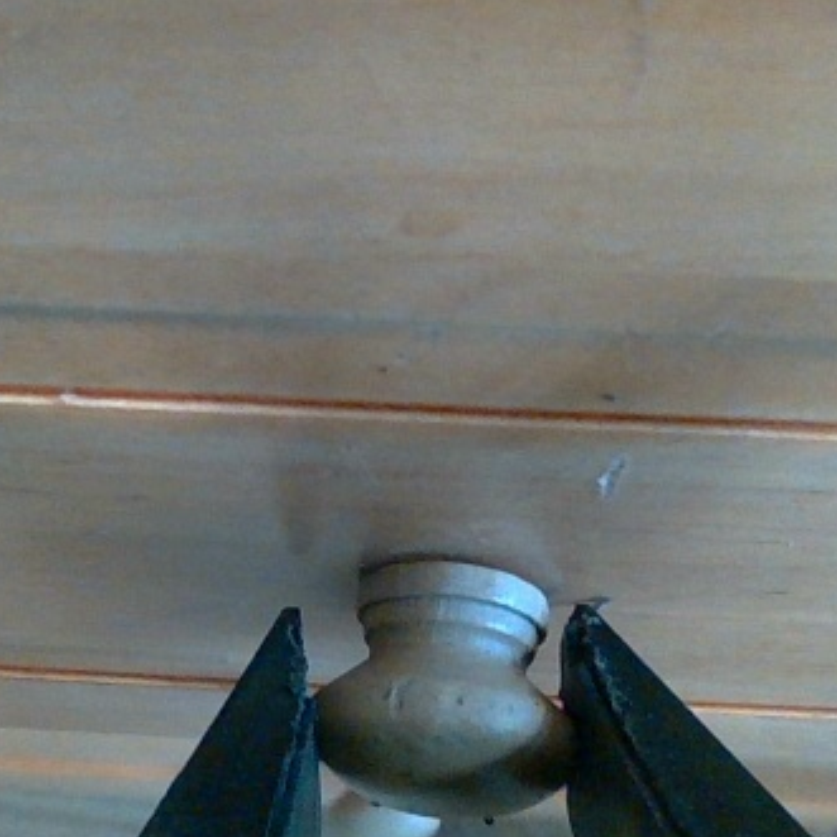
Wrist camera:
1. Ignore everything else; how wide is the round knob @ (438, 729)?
About 18 mm.
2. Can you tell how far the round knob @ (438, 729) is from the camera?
About 84 mm.
